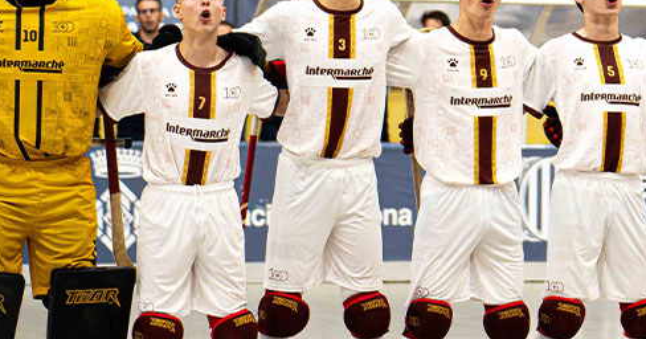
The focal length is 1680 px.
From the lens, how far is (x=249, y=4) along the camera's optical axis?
606 inches

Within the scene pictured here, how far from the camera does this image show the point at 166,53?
7108 mm

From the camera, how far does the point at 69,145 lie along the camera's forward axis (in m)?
6.96

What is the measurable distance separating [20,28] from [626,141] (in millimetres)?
2601

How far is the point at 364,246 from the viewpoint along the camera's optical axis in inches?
283

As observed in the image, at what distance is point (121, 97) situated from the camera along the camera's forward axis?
715cm

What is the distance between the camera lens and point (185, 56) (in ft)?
23.3

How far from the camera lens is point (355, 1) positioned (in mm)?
7325

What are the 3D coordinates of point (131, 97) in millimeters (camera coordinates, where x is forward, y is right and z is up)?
(7130, -792, 299)

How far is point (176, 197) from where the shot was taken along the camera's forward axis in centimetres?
696

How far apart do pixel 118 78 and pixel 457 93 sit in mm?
1430

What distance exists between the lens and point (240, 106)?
7096 mm

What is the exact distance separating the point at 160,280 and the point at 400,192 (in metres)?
8.66

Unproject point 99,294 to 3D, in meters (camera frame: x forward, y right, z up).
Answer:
(6.87, -0.89, -0.50)

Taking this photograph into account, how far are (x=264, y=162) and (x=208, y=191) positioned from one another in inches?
329

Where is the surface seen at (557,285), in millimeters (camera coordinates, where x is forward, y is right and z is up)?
(7277, 1023, -505)

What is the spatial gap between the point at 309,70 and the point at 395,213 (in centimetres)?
833

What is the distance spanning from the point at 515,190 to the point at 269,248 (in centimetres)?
111
